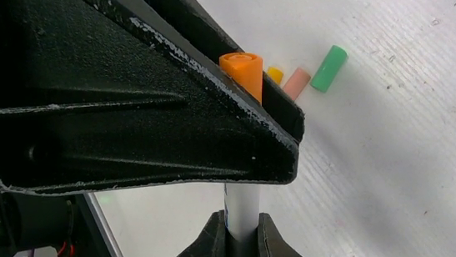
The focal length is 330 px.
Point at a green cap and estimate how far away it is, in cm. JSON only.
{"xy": [323, 80], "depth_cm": 22.2}
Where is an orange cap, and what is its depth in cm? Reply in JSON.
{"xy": [243, 68], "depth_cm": 8.6}
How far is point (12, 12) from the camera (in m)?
0.071
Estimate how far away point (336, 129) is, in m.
0.225
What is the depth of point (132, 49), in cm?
7.4
